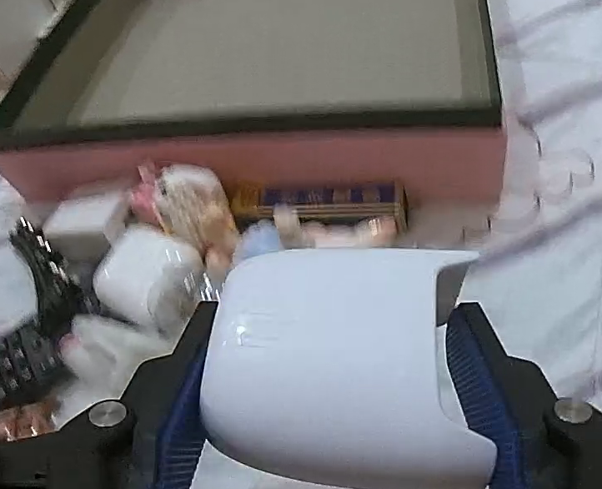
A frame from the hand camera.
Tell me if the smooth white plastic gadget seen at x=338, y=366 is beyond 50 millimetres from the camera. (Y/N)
Y
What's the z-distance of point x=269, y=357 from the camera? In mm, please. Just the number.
87
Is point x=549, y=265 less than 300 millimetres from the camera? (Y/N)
Y
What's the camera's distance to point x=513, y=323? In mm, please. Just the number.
190
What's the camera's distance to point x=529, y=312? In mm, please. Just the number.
190
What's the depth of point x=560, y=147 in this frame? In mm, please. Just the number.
226
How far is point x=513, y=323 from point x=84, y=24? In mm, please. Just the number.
342
